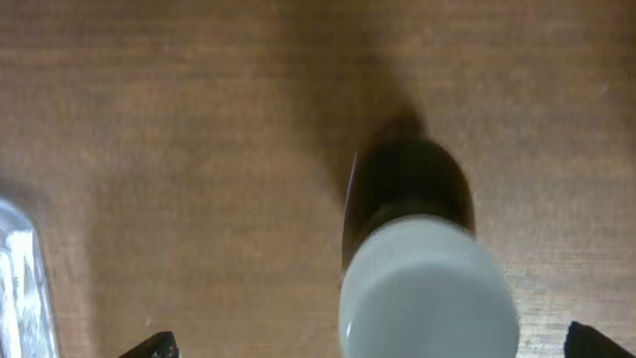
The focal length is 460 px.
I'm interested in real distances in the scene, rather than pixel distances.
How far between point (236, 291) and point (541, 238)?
0.128 metres

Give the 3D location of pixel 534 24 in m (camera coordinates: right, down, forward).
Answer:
(0.079, -0.056, 0.161)

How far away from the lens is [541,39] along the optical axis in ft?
0.530

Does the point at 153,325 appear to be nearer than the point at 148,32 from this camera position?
No

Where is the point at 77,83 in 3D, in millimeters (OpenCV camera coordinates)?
(-93, -37, 184)

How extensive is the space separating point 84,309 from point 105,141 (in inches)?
2.99

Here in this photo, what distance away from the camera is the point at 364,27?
16.8 centimetres

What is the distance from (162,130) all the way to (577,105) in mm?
160

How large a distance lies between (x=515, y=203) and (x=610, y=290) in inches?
2.22

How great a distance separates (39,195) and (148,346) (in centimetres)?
13.9

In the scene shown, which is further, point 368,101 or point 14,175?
point 14,175

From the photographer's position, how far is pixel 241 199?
18.6 centimetres

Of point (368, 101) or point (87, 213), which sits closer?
point (368, 101)

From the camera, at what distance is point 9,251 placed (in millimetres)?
176

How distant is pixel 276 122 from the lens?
0.586ft

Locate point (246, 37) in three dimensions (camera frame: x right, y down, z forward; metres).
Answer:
(-0.026, -0.053, 0.173)

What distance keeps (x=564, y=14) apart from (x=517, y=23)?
0.017 m

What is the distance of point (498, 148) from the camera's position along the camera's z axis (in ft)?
0.560

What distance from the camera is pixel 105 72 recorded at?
0.182 metres

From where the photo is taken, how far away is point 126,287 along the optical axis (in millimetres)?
200

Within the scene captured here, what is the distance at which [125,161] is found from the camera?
189 mm
